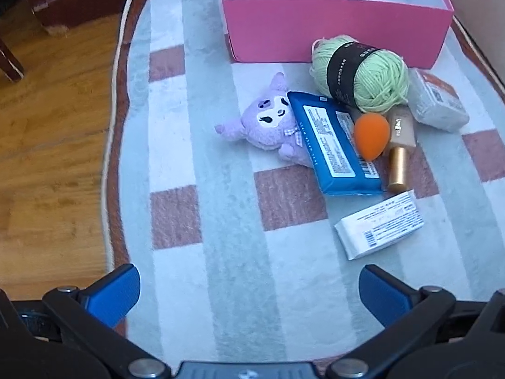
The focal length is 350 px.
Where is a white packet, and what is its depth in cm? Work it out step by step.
Location: (381, 230)
Opposite edges: (372, 205), (389, 246)
Span in pixels = √((389 - 372)² + (246 - 205)²) = 44 px
True span ≈ 4.1 cm
Distance from the camera = focal length × true span / span in pixels = 350 × 4.1 / 44 = 32.6 cm
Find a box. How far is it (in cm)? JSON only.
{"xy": [335, 21], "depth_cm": 34.9}
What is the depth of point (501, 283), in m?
0.281
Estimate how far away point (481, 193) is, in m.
0.324
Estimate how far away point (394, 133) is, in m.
0.330
